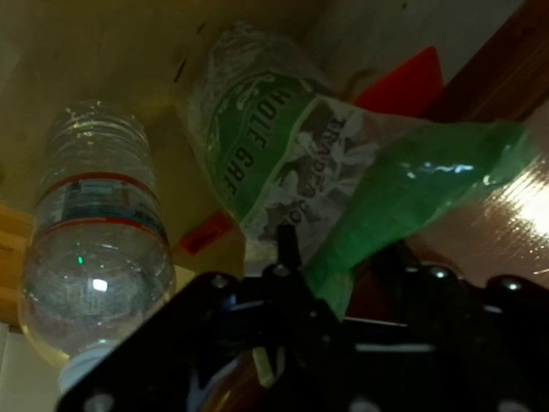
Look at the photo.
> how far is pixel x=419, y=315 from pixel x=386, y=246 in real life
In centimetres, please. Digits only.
3.4
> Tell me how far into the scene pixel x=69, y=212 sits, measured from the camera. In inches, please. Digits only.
6.8
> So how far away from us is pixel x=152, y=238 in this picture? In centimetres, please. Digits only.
18.0
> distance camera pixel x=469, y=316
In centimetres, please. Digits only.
10.0
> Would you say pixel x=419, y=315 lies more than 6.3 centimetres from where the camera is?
Yep.
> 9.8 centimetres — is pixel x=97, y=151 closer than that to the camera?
Nope.
